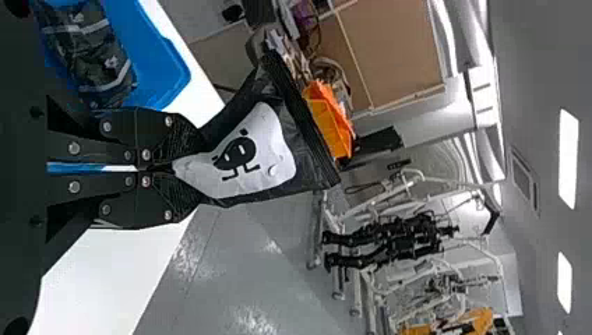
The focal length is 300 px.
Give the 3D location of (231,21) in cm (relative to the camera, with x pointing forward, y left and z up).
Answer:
(292.4, 67.5, 140.2)

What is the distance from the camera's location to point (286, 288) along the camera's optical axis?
7.937 ft

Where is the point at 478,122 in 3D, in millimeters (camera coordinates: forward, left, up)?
(4499, -2650, 657)

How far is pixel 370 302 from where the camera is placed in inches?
163.27

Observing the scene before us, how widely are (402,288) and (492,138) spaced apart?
2751mm

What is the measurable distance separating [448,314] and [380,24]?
418.0 cm

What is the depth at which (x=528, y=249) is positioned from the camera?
17.590ft

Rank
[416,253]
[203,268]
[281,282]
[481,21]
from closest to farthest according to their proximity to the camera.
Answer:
1. [203,268]
2. [281,282]
3. [416,253]
4. [481,21]

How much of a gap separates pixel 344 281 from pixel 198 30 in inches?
116.47

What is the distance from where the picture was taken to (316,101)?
1334 millimetres

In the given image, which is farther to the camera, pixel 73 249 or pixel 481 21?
pixel 481 21

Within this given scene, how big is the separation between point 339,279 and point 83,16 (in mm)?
3374

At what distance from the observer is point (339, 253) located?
3493 millimetres

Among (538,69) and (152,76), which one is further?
(538,69)

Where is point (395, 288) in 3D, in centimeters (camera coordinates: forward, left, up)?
(449.3, -141.5, -182.2)

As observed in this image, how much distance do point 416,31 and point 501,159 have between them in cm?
298.9

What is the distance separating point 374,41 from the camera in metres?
3.231

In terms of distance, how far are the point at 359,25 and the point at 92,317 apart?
11.088 ft

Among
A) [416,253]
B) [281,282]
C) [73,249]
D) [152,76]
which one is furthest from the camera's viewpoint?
[416,253]

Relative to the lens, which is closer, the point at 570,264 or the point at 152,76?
the point at 152,76

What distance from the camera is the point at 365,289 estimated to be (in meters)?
4.202

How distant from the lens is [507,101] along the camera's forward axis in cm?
424.3

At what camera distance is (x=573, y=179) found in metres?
3.228
